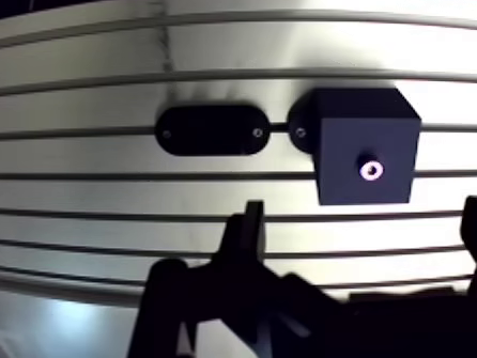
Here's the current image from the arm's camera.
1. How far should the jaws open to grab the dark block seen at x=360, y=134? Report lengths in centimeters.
About 7.5 cm
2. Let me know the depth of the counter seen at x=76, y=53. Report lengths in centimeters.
About 32.7 cm
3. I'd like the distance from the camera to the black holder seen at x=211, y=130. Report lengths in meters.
About 0.350 m
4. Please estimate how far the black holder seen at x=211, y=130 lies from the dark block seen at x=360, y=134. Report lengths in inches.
About 5.2 in
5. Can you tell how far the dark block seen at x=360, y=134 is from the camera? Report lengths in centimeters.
About 29.5 cm
